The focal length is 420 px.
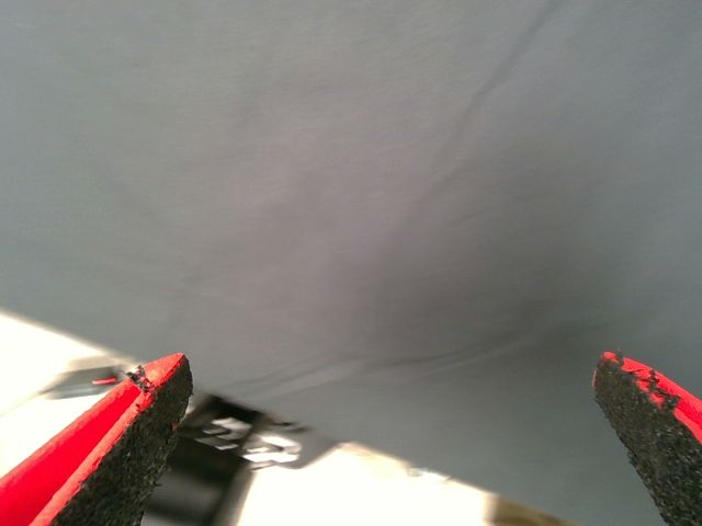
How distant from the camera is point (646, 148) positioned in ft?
0.652

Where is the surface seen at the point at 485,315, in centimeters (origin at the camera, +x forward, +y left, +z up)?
(24.1, -7.3, -3.3)

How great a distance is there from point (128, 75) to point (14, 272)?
0.159 m

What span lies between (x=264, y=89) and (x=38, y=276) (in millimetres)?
198

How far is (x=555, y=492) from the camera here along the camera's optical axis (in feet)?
0.902

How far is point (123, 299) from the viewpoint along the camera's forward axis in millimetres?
270

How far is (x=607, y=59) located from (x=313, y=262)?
0.176 meters

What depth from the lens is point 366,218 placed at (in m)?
0.231

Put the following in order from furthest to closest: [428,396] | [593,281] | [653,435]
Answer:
[428,396], [593,281], [653,435]

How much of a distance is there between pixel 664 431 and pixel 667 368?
0.205 m

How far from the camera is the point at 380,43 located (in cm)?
19.9

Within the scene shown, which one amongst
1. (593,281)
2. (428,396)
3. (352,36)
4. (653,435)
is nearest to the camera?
(653,435)

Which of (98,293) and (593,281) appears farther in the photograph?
(98,293)

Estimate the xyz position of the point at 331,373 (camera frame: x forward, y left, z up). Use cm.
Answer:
(27.0, 1.7, -7.4)

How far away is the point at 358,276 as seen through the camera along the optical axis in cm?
24.5

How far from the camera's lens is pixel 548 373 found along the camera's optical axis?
0.813 feet

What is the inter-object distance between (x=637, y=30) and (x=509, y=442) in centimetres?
23.5

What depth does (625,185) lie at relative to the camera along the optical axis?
206 mm

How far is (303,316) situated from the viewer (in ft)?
0.848

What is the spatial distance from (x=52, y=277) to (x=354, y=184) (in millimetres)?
210

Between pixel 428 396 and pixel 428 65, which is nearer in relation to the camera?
pixel 428 65

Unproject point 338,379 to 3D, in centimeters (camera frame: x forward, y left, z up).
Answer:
(27.1, 1.2, -7.9)

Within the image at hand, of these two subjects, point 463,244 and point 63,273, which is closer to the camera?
point 463,244
